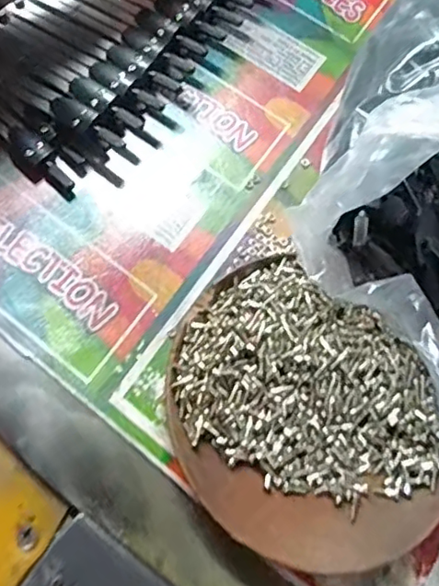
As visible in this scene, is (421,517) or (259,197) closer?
(421,517)

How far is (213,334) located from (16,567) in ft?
0.366

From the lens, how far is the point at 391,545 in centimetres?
23.6

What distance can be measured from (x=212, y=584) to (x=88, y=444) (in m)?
0.068

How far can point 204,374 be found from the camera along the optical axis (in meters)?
0.236

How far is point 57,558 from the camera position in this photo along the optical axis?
0.223 meters

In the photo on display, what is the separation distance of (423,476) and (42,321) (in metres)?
0.162

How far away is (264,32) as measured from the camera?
305mm

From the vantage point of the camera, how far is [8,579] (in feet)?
0.742

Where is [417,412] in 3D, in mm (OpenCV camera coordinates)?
(74, 43, 244)

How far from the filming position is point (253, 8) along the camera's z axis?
30.8 centimetres

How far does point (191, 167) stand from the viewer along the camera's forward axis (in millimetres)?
284

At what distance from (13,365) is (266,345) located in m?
0.103

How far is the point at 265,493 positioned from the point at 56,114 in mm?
185

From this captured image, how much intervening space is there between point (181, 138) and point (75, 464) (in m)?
0.158

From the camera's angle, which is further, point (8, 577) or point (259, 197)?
point (259, 197)

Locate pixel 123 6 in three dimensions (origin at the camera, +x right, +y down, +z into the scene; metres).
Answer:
(-0.050, -0.150, 0.278)

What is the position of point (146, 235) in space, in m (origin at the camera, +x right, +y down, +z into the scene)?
(-0.035, -0.029, 0.271)

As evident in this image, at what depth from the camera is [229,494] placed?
9.19 inches

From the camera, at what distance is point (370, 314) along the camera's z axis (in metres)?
0.248

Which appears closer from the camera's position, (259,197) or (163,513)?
(163,513)
